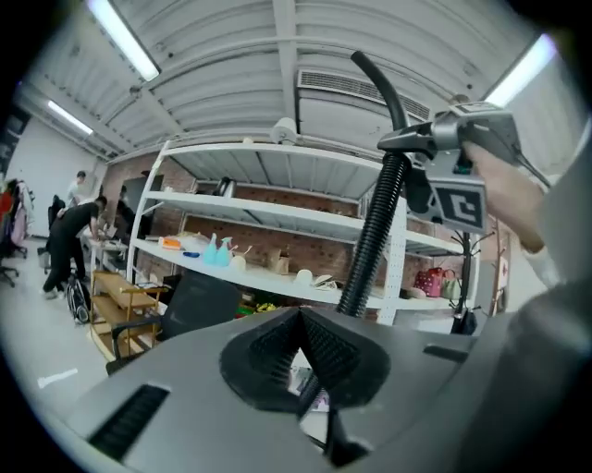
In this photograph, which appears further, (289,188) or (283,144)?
(289,188)

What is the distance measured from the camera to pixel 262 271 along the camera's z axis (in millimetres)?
1011

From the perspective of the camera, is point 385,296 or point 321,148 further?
point 321,148

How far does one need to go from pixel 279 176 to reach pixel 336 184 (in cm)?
53.3

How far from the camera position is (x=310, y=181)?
125.4 centimetres

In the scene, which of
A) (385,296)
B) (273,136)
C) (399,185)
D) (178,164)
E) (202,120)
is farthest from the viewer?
(202,120)

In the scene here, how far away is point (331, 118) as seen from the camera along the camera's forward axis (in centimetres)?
117.3

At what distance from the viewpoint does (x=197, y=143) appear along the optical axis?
5.399ft

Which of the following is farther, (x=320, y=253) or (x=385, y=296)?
(x=320, y=253)

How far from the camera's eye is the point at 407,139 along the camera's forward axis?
5.27 inches

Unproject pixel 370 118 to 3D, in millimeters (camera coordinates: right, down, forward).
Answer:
(716, -1174, 1047)

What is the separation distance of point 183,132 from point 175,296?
278.7 cm

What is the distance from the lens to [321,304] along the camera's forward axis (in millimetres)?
1321

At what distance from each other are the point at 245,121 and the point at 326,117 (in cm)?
124.7

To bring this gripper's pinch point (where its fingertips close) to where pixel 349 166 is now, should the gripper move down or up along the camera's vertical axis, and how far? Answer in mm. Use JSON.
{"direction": "up", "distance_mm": 562}

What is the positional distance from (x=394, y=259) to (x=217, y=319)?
1013 mm

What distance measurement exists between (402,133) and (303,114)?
154.2 cm

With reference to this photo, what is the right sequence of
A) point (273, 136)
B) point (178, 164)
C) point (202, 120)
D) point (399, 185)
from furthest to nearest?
1. point (202, 120)
2. point (178, 164)
3. point (273, 136)
4. point (399, 185)

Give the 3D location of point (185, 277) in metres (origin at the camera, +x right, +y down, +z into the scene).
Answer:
(-0.736, 0.267, 0.754)

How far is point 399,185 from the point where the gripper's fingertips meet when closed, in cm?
17.5

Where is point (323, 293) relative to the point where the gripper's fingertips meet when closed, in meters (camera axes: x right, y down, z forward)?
(0.128, 0.250, 0.605)

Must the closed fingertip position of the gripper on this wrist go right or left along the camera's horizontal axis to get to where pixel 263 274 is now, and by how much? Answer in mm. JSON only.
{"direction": "left", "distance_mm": 236}

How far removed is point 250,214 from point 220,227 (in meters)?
0.65

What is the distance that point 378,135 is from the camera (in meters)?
1.21

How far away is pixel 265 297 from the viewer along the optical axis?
49.29 inches

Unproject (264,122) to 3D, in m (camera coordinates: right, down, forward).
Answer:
(-0.482, -1.637, 1.638)

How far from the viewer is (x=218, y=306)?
2.024 ft
